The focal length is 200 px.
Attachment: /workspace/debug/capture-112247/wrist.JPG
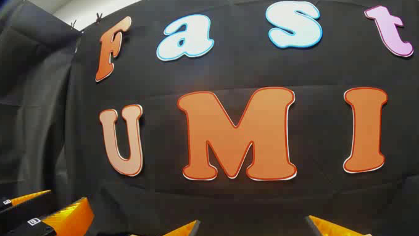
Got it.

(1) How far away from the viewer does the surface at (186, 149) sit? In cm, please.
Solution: 69.3 cm.
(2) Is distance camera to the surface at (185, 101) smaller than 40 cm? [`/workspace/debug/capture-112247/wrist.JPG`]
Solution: Nope.
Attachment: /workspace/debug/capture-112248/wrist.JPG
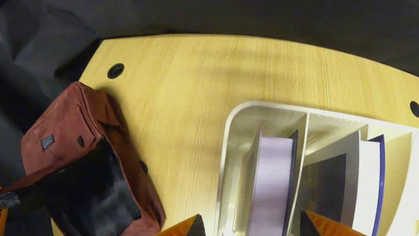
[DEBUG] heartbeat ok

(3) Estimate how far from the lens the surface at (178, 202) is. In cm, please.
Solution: 32.3 cm.
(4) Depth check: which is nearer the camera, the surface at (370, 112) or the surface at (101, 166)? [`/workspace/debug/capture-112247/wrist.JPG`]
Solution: The surface at (370, 112).
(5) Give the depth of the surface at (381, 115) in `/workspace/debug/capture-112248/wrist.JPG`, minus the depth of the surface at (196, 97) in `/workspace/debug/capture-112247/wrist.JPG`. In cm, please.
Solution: -37.5 cm.
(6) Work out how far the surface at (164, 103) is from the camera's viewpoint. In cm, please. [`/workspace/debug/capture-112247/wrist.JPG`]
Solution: 73.3 cm.
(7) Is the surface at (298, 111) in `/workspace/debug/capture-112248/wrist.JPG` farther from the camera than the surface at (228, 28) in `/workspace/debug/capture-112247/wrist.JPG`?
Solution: Nope.
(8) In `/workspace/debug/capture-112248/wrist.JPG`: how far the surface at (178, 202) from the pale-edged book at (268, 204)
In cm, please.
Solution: 23.5 cm.
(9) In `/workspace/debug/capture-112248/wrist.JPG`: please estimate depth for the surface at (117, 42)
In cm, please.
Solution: 49.0 cm.
